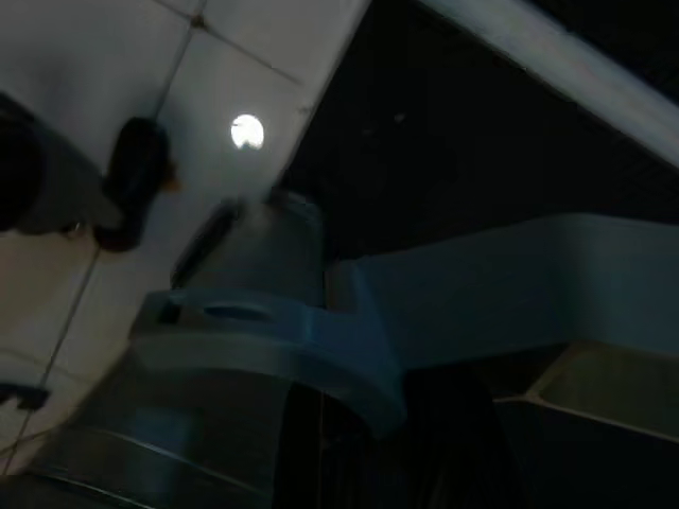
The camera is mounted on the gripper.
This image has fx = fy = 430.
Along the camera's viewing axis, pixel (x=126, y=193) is 57.4 cm out.
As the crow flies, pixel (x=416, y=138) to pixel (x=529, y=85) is 15.6 cm.
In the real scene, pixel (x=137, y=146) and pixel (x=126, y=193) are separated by 6.3 cm, point to point.
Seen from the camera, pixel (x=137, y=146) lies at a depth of 56.9 cm.
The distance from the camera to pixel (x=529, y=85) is 55.2 cm.
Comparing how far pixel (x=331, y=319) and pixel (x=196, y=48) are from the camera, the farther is pixel (x=196, y=48).
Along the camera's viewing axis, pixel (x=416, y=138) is 57.7 cm out.
